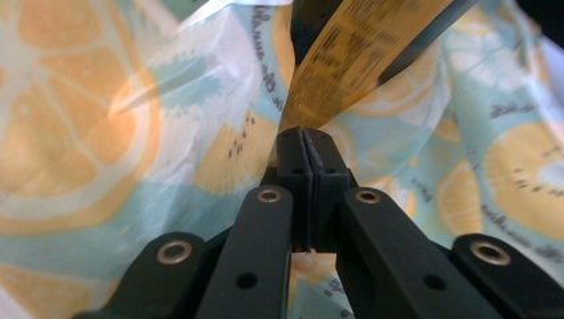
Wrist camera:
### distance from camera to the surface at <326, 184>?
(A) 0.083 metres
(B) 0.210 metres
(C) 0.335 metres
(D) 0.132 metres
A

### distance from camera to the surface at <289, 169>?
(A) 0.144 metres
(B) 0.239 metres
(C) 0.087 metres
C

### distance from camera to the surface at <379, 208>?
(A) 0.759 metres
(B) 0.158 metres
(C) 0.347 metres
(D) 0.072 metres
D

### distance from camera to the surface at <418, 185>?
(A) 0.153 metres
(B) 0.259 metres
A

